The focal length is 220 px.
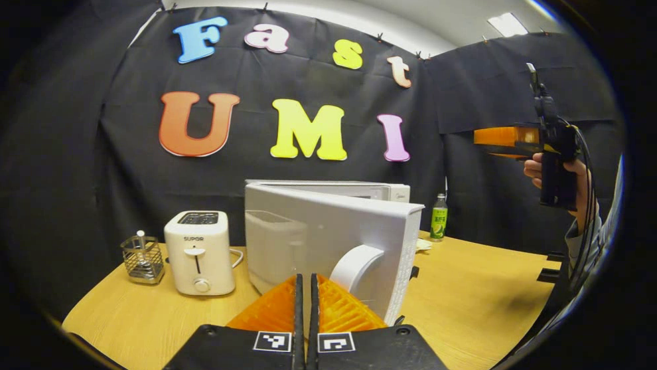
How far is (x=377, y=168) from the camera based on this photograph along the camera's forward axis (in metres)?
0.989

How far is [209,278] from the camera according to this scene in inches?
11.23

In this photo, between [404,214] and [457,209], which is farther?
[457,209]

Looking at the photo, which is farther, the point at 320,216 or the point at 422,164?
the point at 422,164

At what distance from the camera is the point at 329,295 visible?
0.353ft

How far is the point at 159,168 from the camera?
557 millimetres

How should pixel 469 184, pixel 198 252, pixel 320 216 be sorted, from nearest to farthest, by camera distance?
1. pixel 320 216
2. pixel 198 252
3. pixel 469 184

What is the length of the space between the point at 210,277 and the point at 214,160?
0.511 metres

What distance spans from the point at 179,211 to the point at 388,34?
1.662m

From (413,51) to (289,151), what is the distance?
1.248m

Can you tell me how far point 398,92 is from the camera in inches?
41.77

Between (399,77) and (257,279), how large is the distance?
1.290 metres

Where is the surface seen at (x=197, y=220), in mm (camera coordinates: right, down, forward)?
(-245, 75, 340)

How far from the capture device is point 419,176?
43.22 inches

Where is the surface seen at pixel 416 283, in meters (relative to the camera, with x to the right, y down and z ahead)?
(0.200, 0.248, 0.400)

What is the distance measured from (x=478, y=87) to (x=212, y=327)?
1.490 metres

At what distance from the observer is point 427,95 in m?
1.119

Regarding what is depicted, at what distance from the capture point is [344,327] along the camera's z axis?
7.7 centimetres

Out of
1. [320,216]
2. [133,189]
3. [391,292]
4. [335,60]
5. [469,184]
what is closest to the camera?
[391,292]

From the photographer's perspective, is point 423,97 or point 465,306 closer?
point 465,306

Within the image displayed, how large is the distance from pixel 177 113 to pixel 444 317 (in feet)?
3.235

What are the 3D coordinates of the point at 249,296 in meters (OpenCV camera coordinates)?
(-0.142, 0.232, 0.319)

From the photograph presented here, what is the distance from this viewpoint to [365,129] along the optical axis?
0.975m
